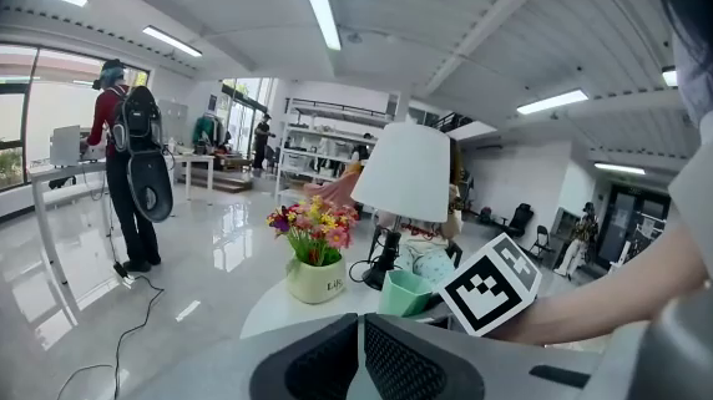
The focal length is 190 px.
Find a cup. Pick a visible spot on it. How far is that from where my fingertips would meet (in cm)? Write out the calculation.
Where the fingertips would meet: at (372, 310), depth ~ 11.0 cm
Cup: at (406, 293), depth ~ 22.8 cm
Ahead = object depth - fingertip depth = 22.8 - 11.0 = 11.8 cm
Right of the fingertips ~ 5.3 cm
Down from the fingertips ~ 3.6 cm
Distance = sqrt(ahead**2 + right**2 + down**2) = sqrt(11.8**2 + 5.3**2 + 3.6**2) = 13.4 cm
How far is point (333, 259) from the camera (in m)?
0.368
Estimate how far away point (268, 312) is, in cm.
28.6
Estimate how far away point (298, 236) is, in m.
0.318
